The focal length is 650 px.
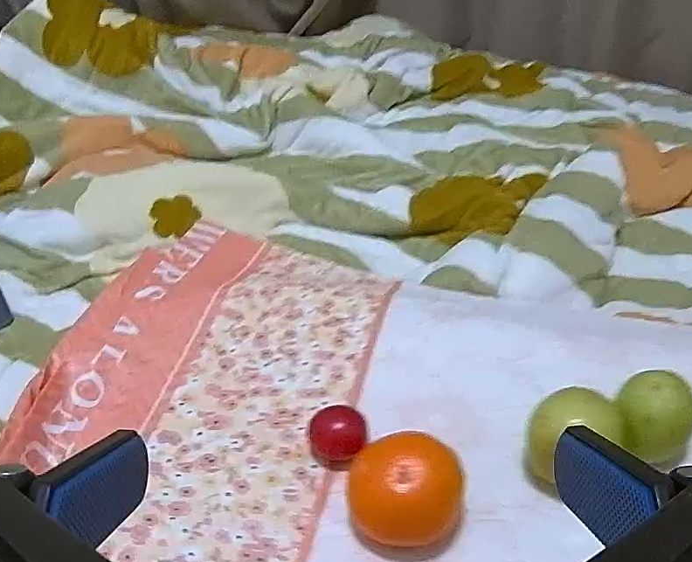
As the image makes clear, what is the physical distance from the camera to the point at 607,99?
3.877 ft

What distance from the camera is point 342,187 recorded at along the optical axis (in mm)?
894

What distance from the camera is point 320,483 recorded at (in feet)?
1.112

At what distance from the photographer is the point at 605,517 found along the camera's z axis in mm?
112

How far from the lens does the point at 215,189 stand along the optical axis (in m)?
0.849

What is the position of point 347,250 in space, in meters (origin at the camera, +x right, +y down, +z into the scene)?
(0.002, -0.037, 0.799)

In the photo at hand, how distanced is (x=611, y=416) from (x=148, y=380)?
0.893 feet

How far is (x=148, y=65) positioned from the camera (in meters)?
1.046

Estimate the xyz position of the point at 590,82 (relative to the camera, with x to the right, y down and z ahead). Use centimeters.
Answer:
(49.9, -40.7, 122.9)

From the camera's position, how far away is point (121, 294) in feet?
1.450

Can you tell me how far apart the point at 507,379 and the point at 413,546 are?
0.137 m

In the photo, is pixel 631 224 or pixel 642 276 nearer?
pixel 642 276

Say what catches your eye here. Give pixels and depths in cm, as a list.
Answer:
- large orange citrus (405,489): 29.3 cm

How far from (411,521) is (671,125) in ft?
3.530

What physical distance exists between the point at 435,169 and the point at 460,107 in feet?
0.723

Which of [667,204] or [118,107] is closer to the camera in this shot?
[667,204]

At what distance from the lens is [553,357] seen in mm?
411

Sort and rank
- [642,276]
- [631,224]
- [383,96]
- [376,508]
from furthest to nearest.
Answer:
[383,96], [631,224], [642,276], [376,508]
